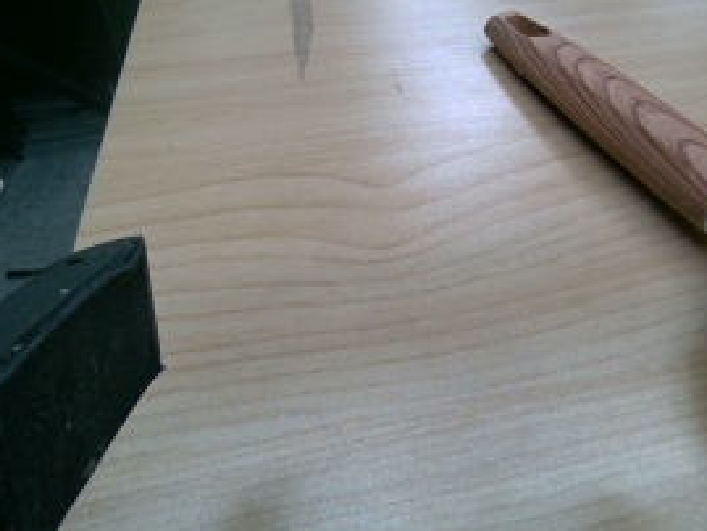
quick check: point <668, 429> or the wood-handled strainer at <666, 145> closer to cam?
point <668, 429>
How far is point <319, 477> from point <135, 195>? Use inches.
approx. 4.3 inches
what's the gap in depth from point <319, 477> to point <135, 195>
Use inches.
approx. 2.4 inches
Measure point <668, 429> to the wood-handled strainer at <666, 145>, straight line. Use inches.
approx. 2.9 inches
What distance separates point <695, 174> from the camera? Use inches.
approx. 5.5 inches
